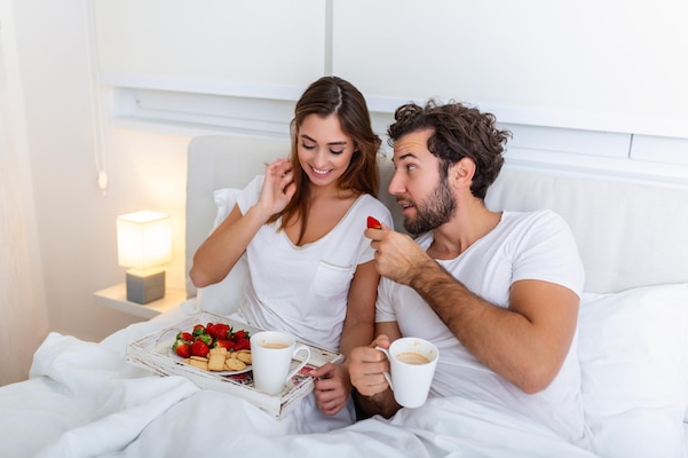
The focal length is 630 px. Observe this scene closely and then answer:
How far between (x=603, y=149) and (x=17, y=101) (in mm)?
2313

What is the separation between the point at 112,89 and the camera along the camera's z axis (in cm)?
257

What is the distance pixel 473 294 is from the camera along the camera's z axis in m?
1.35

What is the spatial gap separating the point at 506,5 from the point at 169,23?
1264 millimetres

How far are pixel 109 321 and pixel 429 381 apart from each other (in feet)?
6.76

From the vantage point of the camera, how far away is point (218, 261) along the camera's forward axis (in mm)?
1747

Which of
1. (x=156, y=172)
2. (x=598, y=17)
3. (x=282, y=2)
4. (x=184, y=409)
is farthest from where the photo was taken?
(x=156, y=172)

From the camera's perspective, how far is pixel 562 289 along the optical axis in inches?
51.7

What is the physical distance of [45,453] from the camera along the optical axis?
43.2 inches

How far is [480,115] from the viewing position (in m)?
1.55

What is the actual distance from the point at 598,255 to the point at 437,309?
18.4 inches

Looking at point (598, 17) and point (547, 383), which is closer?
point (547, 383)

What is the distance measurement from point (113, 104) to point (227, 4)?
711 millimetres

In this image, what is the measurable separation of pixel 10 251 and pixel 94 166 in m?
0.57

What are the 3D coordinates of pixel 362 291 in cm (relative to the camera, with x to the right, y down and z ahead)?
(5, 16, 167)

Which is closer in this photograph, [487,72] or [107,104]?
[487,72]

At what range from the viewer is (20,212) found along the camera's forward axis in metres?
2.28

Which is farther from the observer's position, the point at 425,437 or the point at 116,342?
the point at 116,342

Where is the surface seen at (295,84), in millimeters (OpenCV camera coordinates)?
(-161, -486, 2126)

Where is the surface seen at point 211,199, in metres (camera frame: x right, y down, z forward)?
(-0.44, -0.10, 2.12)

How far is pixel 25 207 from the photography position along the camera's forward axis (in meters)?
2.80

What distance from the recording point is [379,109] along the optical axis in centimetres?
195

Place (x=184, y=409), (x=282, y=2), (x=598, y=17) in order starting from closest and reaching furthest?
(x=184, y=409)
(x=598, y=17)
(x=282, y=2)
